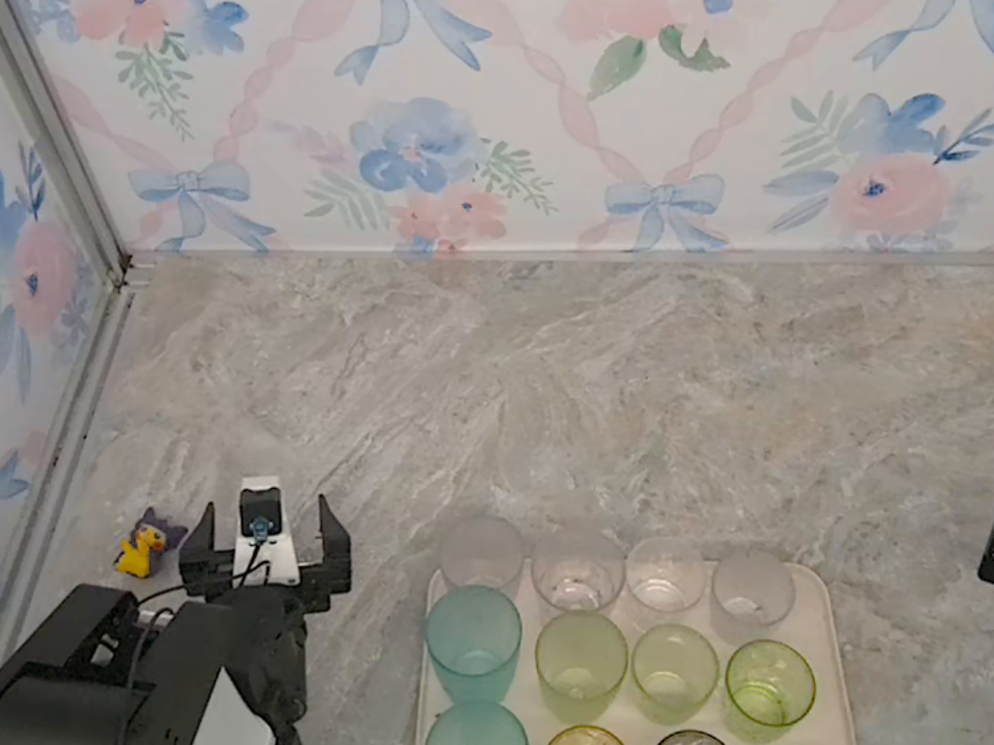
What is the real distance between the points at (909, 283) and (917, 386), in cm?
16.6
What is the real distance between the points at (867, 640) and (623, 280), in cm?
51.7
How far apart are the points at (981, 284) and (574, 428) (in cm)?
56.0
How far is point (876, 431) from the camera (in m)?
1.09
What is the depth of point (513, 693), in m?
0.89
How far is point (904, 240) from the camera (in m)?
1.29
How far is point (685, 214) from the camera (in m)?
1.25
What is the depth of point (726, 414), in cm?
109.9
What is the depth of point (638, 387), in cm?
112.6
